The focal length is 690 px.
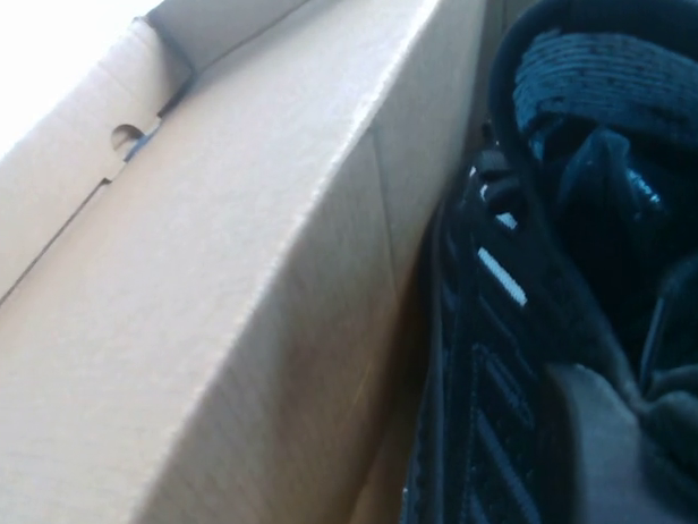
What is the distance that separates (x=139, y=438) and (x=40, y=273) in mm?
178

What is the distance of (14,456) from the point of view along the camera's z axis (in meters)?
0.17

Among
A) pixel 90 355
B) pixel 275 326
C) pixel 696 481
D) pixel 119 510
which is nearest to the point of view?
pixel 696 481

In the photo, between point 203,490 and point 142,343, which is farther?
point 142,343

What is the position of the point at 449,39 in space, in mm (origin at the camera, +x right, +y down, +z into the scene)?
(33, -73, 228)

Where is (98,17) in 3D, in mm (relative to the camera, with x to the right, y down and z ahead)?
(-130, -127, 361)

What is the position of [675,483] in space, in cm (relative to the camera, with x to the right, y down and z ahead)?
(4.2, 2.9, 8.9)

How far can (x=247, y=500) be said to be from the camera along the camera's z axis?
0.16 meters

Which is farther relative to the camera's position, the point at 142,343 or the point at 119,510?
the point at 142,343

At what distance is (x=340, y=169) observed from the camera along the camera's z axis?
172 mm

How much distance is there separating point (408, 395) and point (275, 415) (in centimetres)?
10.0

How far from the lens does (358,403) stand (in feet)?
0.69

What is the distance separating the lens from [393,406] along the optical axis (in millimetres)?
246

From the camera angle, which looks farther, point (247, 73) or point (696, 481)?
point (247, 73)

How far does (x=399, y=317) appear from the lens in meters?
0.23

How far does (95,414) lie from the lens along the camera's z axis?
0.16m

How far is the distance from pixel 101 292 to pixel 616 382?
6.41 inches

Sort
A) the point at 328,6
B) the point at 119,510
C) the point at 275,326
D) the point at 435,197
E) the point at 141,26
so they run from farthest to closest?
the point at 141,26, the point at 328,6, the point at 435,197, the point at 275,326, the point at 119,510

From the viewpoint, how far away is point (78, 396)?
0.17 metres

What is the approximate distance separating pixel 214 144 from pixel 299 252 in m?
0.11

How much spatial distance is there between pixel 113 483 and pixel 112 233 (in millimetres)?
146

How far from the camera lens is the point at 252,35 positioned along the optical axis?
0.34 m

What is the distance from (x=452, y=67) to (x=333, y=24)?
53mm
